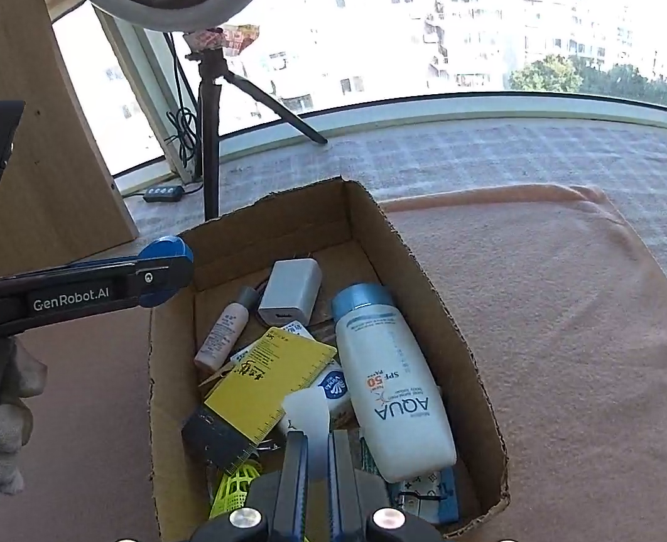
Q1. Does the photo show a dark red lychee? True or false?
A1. false

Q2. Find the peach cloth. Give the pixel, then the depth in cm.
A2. (x=598, y=346), 22.5 cm

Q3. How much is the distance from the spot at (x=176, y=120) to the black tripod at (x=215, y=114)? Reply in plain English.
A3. Roughly 10.2 cm.

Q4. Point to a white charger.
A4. (x=291, y=290)

